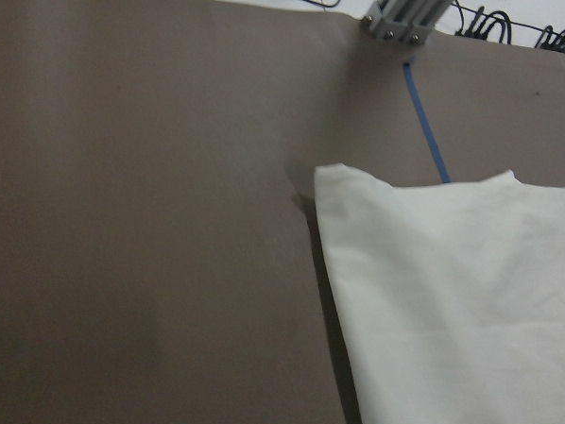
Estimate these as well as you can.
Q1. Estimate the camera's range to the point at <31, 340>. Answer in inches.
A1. 9.2

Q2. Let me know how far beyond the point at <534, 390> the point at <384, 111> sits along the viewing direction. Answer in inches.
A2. 3.5

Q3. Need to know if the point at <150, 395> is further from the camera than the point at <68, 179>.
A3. No.

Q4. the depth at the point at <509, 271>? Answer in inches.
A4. 14.7

